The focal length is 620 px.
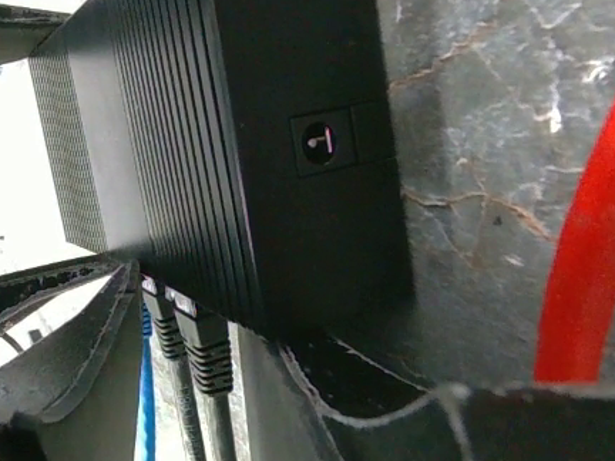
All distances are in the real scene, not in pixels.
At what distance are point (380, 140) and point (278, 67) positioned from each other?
21 millimetres

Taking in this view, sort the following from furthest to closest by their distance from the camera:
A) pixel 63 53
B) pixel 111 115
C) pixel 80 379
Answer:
pixel 63 53, pixel 111 115, pixel 80 379

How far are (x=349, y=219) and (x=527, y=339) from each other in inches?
1.15

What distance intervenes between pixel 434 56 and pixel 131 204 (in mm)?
76

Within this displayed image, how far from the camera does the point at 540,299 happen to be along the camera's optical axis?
3.41 inches

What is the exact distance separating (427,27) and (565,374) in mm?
49

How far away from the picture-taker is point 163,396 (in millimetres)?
245

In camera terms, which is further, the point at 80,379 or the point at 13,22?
the point at 13,22

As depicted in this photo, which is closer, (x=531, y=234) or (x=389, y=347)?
(x=531, y=234)

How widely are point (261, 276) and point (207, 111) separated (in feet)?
0.086

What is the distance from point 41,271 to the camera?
0.164m

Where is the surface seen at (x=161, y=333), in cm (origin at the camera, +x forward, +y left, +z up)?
(17.6, 4.3, -3.0)

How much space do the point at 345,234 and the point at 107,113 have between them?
6.9cm

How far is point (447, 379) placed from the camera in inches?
4.11

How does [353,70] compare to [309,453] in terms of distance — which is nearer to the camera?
[309,453]

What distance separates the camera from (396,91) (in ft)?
0.319

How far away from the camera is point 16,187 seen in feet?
1.580

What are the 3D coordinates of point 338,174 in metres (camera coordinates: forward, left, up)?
(0.095, -0.004, 0.009)

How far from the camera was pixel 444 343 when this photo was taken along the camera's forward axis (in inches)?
4.06

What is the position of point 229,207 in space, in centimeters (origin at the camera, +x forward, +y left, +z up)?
(9.3, 1.2, 0.4)

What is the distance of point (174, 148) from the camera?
0.347 feet

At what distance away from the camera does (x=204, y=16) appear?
85 mm

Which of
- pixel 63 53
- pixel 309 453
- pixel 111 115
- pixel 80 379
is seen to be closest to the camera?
pixel 309 453
